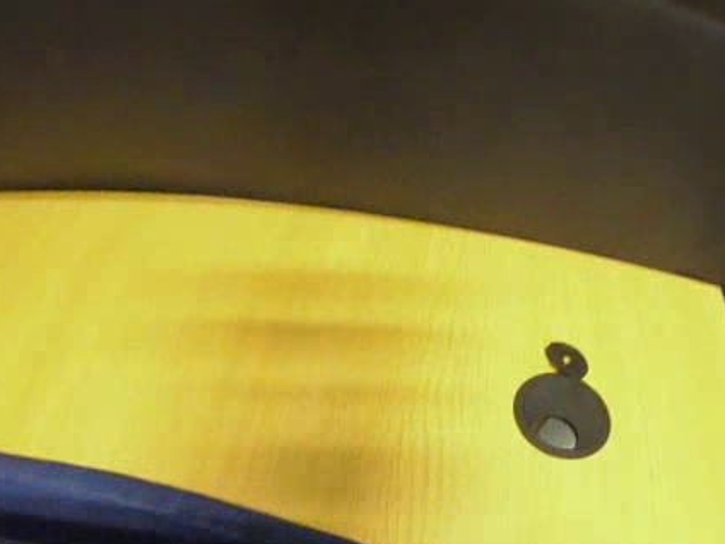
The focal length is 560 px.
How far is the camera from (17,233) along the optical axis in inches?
13.78

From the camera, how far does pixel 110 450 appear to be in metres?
0.234

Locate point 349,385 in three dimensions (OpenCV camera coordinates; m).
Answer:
(-0.007, 0.065, 0.270)

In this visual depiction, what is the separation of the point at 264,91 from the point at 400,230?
143 mm

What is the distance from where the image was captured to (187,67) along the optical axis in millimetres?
258

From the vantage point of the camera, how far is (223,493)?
222mm

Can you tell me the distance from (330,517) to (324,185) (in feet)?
0.693

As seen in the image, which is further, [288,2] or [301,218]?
[301,218]

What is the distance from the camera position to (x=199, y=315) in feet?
0.982

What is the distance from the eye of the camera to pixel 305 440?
24.5 cm

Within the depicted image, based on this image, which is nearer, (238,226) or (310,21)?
(310,21)

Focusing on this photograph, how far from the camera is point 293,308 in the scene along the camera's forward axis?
1.006 ft

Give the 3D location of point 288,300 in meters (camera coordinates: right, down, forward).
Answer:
(-0.042, 0.017, 0.311)

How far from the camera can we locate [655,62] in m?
0.209

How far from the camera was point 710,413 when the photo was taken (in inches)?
10.68

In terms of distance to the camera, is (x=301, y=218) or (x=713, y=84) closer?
(x=713, y=84)

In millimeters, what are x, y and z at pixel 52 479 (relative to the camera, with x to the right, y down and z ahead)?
(-125, 81, 175)

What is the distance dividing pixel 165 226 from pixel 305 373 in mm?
163

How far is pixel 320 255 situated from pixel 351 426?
0.430ft

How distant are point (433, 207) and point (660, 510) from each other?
0.769 ft

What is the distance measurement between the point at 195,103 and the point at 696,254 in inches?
12.47
